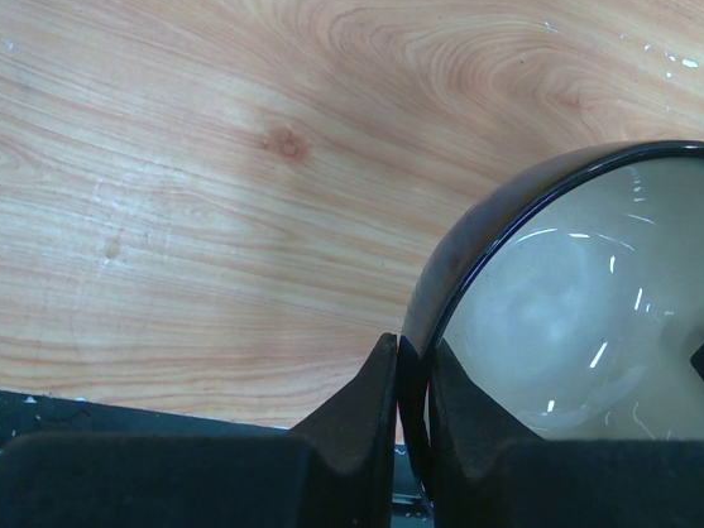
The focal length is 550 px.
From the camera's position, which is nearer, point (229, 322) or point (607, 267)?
point (607, 267)

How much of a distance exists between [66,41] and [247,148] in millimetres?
67

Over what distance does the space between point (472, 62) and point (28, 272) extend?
188 mm

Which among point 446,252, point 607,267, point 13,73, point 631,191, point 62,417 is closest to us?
point 446,252

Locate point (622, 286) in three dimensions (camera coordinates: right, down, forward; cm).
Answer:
(8.8, 0.7, 16.8)

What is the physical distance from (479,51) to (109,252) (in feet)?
0.55

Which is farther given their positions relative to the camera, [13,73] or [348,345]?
[348,345]

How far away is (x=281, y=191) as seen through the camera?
221 millimetres

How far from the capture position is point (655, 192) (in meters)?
0.14

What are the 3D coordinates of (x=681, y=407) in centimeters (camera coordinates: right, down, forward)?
(10.7, 4.6, 16.4)

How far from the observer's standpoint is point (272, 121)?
216 millimetres

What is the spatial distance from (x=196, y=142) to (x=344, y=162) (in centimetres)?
5.6

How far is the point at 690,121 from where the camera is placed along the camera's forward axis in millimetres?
254

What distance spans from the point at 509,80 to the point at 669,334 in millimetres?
127

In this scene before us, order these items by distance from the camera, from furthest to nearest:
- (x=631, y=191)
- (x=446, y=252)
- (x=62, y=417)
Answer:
(x=62, y=417), (x=631, y=191), (x=446, y=252)

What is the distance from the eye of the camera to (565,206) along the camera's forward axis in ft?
0.52

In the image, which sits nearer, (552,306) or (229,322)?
(552,306)

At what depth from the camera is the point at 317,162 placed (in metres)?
0.22

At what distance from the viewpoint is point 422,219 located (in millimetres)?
234

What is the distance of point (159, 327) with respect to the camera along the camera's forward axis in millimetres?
219

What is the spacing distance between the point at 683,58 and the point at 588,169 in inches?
7.65

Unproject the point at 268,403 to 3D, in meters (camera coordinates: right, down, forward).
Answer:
(-0.034, 0.059, 0.233)

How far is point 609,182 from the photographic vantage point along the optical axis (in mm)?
145
